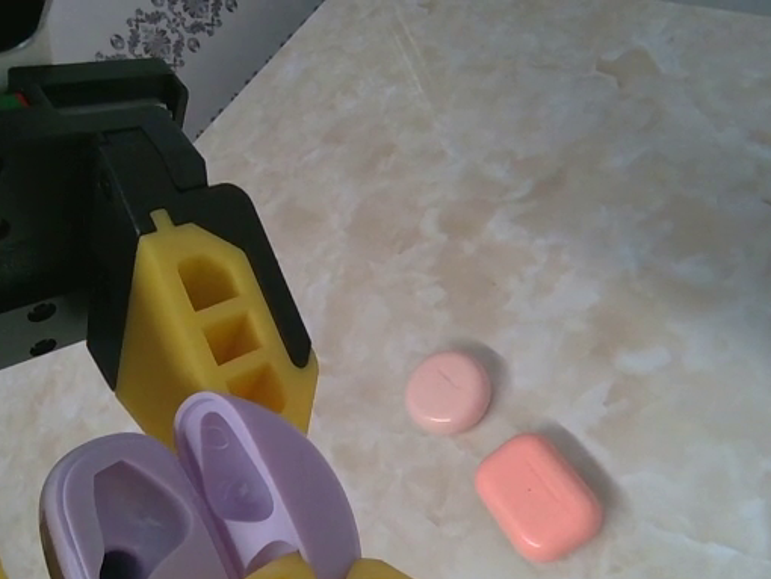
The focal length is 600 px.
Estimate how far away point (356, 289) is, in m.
0.423
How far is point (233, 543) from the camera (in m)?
0.097
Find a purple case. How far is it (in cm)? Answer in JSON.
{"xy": [150, 529], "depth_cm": 9.3}
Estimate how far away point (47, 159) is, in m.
0.104
